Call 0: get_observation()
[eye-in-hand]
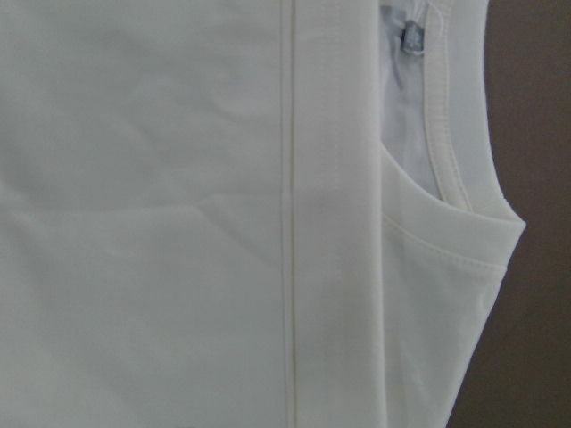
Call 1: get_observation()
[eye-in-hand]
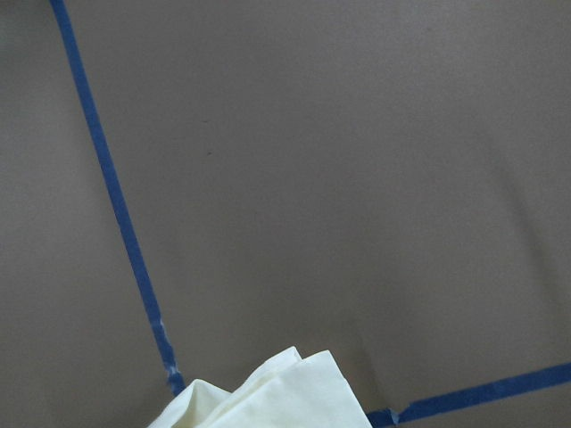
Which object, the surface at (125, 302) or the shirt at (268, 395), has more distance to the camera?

The surface at (125, 302)

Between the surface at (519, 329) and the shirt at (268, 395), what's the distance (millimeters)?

145 mm

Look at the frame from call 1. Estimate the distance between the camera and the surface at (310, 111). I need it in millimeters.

255 mm

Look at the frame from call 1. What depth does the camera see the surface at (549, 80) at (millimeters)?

223 mm

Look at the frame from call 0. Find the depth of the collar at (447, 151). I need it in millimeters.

190 mm

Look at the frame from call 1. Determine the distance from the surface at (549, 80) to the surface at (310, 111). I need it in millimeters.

132 mm

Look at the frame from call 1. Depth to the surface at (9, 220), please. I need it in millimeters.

309 mm

